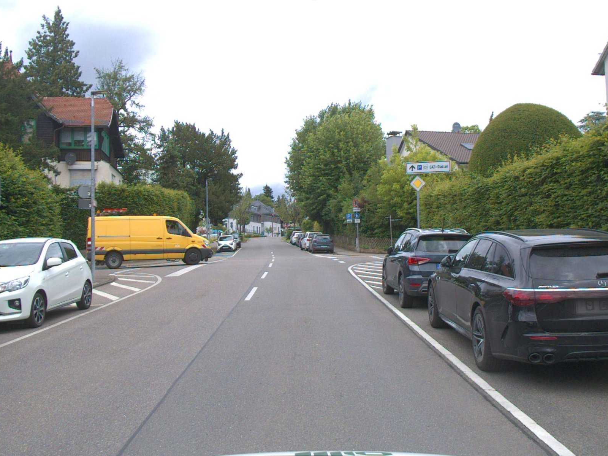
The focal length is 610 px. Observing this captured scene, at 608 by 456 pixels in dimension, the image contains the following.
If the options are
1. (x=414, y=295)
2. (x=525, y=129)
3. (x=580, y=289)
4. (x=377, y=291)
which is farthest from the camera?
(x=525, y=129)

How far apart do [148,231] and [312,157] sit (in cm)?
3920

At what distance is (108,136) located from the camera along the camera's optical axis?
50157 millimetres

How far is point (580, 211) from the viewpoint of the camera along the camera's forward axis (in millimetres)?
11766

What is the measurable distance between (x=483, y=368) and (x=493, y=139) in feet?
40.8

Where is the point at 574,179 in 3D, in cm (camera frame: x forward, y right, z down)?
(1192, 529, -91)

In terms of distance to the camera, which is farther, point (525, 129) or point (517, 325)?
point (525, 129)

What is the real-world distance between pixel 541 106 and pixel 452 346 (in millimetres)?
12403

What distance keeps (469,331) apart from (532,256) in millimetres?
1781

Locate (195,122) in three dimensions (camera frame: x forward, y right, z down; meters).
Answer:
(62.77, -11.11, -10.23)

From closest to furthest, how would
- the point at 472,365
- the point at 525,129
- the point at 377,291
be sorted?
the point at 472,365 < the point at 377,291 < the point at 525,129

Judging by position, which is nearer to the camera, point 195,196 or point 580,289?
point 580,289

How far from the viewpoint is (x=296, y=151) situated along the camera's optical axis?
68440mm

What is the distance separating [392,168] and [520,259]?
39046 mm

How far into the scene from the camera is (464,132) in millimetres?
68121

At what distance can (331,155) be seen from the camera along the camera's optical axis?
210 ft

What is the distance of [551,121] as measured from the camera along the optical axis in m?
17.8

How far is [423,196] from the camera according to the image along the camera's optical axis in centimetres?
2604

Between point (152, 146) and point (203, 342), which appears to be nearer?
point (203, 342)

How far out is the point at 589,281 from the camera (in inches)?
218

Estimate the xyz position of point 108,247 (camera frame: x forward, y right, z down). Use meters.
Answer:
(28.62, -9.06, 0.84)

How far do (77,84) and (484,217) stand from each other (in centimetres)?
5067

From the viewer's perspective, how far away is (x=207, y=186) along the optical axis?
2256 inches
